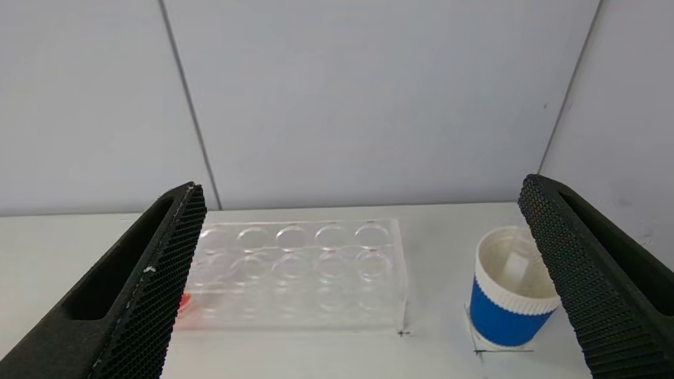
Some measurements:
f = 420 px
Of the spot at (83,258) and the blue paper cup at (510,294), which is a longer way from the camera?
spot at (83,258)
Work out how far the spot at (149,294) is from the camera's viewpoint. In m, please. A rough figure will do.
0.09
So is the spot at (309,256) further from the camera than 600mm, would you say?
no
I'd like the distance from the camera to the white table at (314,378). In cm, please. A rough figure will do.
35
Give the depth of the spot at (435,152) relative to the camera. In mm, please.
492
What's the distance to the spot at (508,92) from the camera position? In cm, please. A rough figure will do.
45
